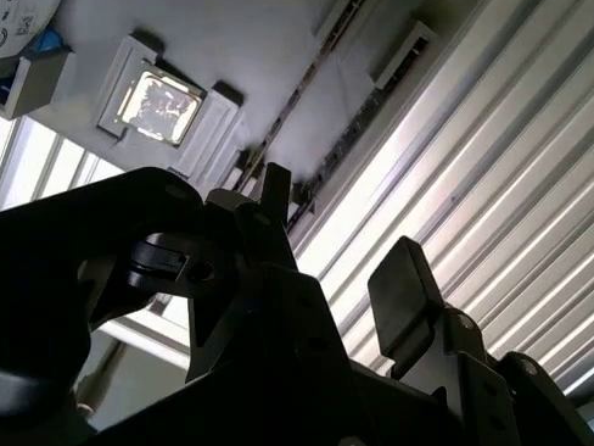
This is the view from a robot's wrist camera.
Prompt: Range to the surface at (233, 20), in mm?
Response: About 245 millimetres

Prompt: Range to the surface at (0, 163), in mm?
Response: About 296 millimetres

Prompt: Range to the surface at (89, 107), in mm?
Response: About 269 millimetres

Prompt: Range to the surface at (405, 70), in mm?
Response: About 232 millimetres

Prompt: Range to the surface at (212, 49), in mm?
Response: About 252 millimetres

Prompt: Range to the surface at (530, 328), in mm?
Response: About 331 millimetres

